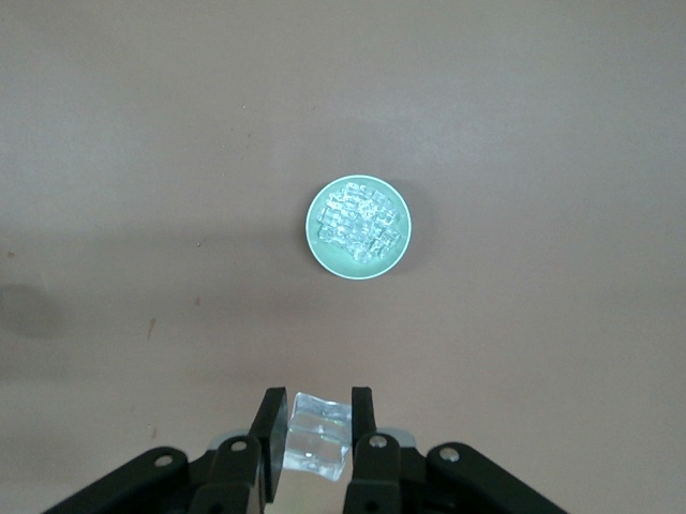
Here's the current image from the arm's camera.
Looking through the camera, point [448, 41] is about 53 cm away.
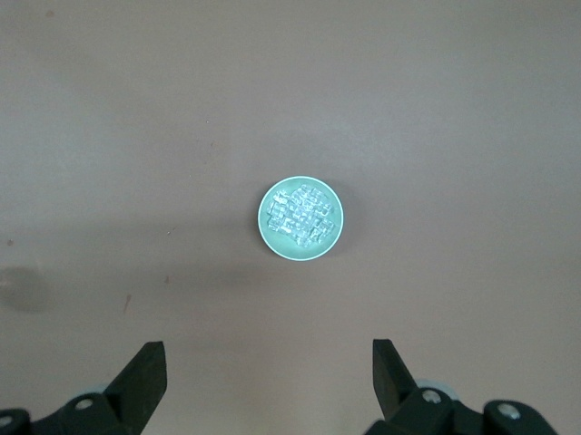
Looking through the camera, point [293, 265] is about 62 cm away.
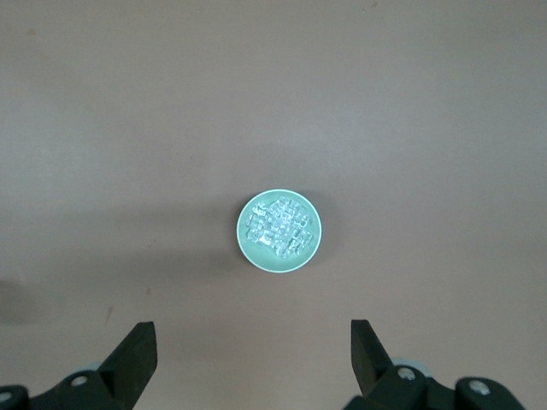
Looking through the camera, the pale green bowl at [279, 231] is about 55 cm away.
